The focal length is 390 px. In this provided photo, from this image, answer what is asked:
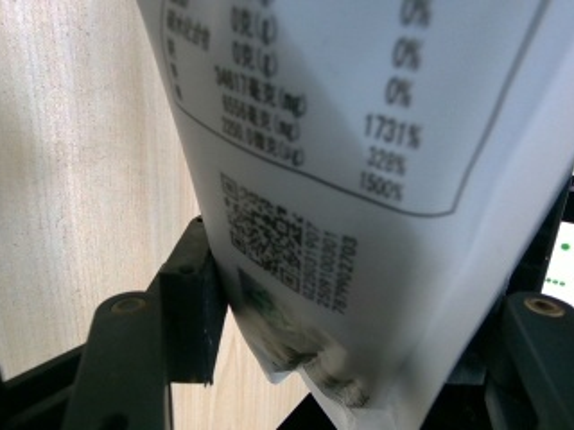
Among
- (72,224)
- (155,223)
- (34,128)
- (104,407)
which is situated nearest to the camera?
(104,407)

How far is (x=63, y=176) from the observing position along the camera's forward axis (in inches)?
6.39

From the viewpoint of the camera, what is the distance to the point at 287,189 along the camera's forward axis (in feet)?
0.191

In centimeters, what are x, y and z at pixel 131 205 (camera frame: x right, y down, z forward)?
(-7.7, -0.5, 19.3)

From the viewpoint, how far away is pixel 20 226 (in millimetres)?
152

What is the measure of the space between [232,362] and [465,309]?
26.0 centimetres

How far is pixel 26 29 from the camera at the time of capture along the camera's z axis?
140 mm

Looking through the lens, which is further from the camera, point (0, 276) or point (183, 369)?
point (0, 276)

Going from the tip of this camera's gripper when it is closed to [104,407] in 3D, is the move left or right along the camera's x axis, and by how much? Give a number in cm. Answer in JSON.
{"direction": "left", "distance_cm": 3.0}

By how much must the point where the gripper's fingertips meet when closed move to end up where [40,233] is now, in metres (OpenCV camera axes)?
(-0.109, 0.001, 0.047)

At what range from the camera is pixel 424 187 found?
6.1 cm

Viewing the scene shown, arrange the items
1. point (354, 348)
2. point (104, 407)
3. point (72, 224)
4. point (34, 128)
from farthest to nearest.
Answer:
point (72, 224) → point (34, 128) → point (354, 348) → point (104, 407)

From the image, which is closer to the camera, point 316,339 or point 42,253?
point 316,339

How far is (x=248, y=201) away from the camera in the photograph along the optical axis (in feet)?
0.212

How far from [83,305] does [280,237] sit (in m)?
0.156

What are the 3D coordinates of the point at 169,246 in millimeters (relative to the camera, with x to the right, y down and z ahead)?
(-66, 18, 219)

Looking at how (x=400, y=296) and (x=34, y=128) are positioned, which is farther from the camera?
(x=34, y=128)

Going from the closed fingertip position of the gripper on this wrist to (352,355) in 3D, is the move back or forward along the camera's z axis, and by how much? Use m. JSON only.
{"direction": "back", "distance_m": 0.035}

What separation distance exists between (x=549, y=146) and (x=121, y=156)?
176 mm

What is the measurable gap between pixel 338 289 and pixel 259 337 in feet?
0.106

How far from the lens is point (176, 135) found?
0.677ft

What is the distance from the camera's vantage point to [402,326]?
0.067m

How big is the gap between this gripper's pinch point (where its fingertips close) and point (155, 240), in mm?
125

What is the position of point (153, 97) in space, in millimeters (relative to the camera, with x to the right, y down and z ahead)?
(-66, -58, 190)

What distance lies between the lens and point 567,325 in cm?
6.8

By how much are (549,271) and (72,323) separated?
3.805 feet

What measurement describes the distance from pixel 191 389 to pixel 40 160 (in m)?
0.181
